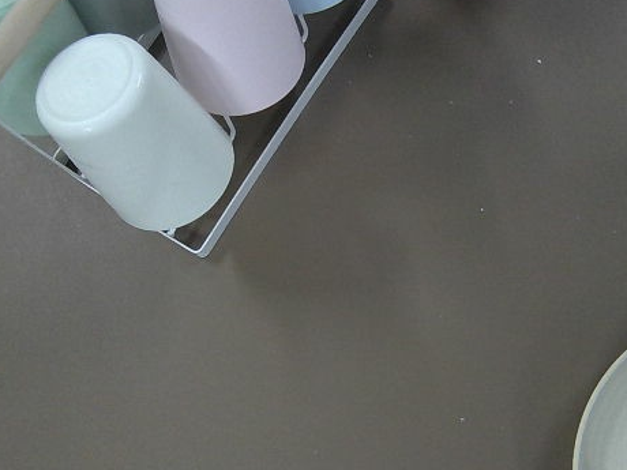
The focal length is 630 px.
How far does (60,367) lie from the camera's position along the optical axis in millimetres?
430

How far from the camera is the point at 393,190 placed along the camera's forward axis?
424mm

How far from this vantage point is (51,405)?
0.424m

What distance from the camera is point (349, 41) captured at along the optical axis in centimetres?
45.6

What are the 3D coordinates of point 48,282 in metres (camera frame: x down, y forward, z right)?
(0.033, 0.447, -0.185)

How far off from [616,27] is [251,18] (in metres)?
0.260

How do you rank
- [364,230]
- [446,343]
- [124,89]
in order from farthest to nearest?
[364,230], [446,343], [124,89]

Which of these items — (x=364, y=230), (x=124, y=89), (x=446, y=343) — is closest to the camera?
(x=124, y=89)

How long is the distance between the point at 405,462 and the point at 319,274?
13.0cm

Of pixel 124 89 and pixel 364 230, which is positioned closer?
pixel 124 89

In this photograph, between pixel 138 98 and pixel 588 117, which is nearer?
pixel 138 98

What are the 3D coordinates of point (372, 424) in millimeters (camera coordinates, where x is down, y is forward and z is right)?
(118, 388, 37)

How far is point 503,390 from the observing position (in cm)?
38.1

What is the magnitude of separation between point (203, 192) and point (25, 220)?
192 mm

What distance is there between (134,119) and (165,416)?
209 millimetres

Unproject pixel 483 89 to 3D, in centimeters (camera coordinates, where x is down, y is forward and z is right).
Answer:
(-9.9, 43.1, 11.5)

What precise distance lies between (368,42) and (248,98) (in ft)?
0.464

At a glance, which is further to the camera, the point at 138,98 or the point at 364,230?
the point at 364,230

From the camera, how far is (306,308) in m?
0.413

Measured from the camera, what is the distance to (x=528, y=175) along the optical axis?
0.412 metres

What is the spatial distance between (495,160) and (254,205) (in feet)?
0.539

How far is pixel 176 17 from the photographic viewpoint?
1.026ft

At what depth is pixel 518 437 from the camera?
37.3cm
